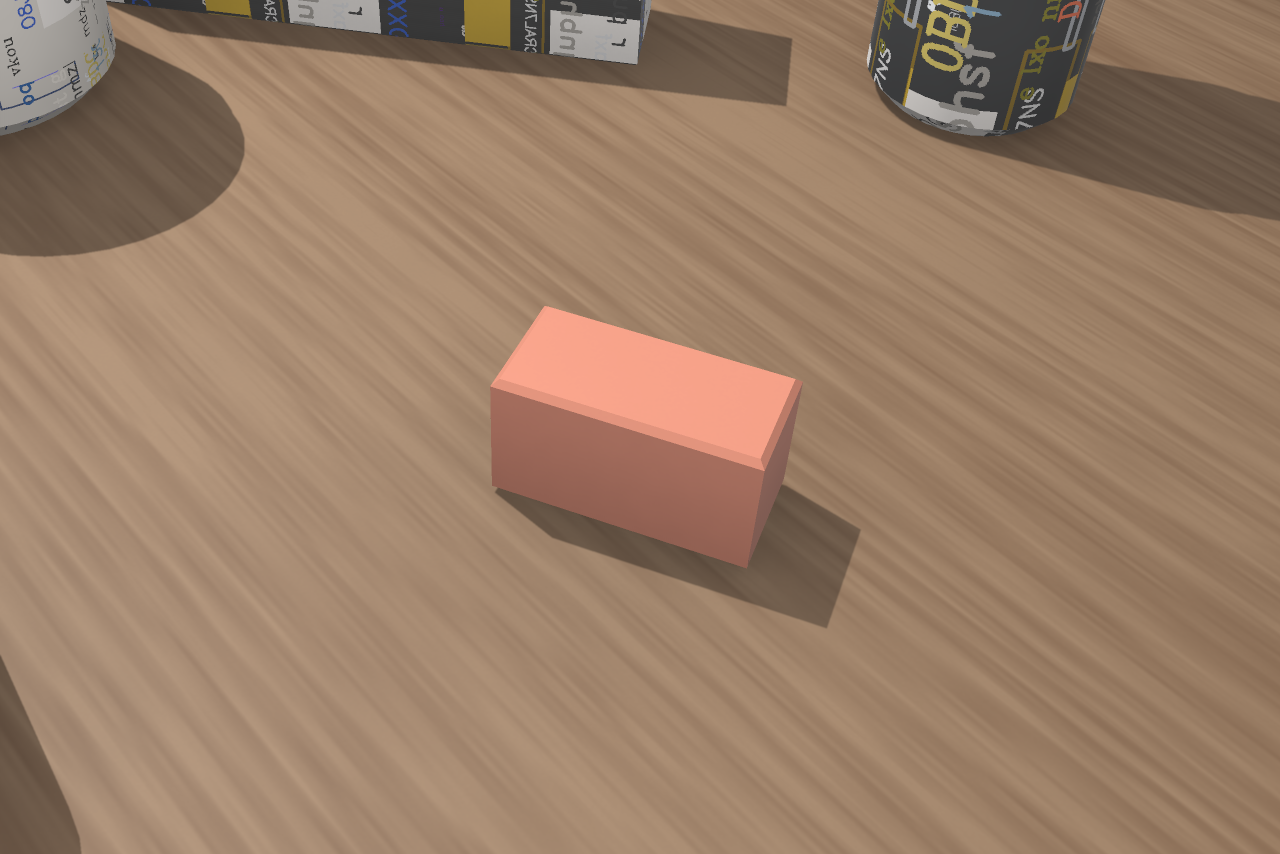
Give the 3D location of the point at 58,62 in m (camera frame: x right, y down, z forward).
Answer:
(-0.152, -0.095, 0.364)

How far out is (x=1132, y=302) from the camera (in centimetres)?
35.0

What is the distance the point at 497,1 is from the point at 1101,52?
19.0cm

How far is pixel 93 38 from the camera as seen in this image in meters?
0.375

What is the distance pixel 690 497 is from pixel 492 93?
177mm

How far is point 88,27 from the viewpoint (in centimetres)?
37.1

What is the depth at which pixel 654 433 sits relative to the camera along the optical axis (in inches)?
10.38

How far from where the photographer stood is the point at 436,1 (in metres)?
0.409

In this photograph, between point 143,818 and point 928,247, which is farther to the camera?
point 928,247

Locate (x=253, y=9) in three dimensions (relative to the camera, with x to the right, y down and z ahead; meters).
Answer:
(-0.116, -0.125, 0.418)

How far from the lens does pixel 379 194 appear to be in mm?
362

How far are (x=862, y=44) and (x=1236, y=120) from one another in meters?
0.114

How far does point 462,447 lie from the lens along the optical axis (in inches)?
11.80

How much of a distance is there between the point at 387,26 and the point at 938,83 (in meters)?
0.163

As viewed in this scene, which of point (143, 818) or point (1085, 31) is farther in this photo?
point (1085, 31)

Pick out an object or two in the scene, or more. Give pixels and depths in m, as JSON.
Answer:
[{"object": "block", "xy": [642, 433], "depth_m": 0.264}]

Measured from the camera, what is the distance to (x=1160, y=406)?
0.323 metres
